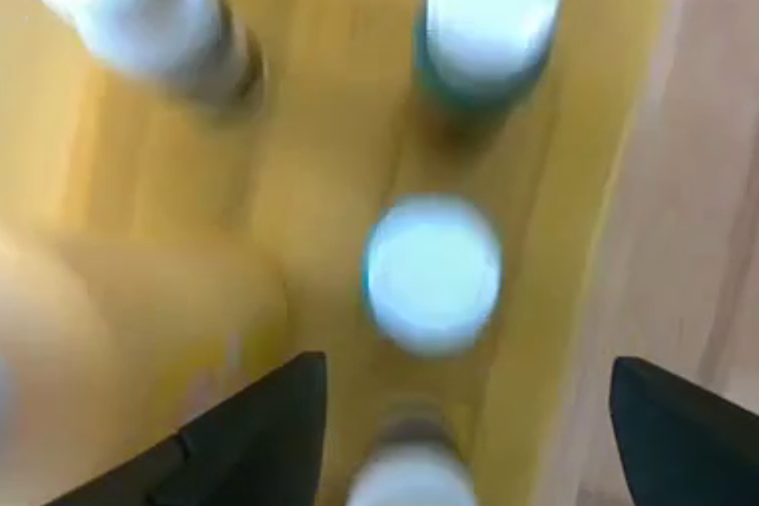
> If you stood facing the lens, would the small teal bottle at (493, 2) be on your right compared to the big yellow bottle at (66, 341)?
No.
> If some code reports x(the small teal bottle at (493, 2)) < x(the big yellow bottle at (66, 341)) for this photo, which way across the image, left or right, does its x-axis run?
Left.
